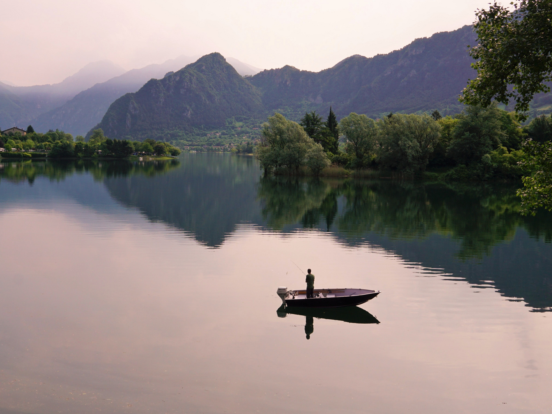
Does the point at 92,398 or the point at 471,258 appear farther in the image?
the point at 471,258

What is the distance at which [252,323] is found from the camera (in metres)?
23.6

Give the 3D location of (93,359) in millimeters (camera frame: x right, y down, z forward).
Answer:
(-7445, 6236, 18555)

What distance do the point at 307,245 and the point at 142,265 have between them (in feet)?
52.3

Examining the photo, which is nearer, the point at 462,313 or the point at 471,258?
the point at 462,313

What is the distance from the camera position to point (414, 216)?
6128 centimetres

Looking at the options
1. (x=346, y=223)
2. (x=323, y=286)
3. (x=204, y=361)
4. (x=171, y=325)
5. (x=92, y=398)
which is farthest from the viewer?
(x=346, y=223)

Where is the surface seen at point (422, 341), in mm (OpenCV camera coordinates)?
(6836, 6293, 22400)

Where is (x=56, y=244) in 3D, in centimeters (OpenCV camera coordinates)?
(-1982, 337, 4085)

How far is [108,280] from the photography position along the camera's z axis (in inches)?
1182

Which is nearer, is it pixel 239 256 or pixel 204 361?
pixel 204 361

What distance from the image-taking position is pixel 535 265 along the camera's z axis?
3796 centimetres

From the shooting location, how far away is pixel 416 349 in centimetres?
2151

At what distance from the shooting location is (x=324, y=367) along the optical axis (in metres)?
19.3

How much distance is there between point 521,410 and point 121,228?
41823mm

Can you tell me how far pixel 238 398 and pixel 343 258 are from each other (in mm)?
23420

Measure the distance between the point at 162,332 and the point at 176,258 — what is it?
15.4 meters

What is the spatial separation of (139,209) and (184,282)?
37154 mm

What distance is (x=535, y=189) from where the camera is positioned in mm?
16501

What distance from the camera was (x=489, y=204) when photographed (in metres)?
74.6

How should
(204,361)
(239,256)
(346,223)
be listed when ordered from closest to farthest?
1. (204,361)
2. (239,256)
3. (346,223)

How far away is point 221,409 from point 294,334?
24.9 ft

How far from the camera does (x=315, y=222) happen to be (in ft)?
184
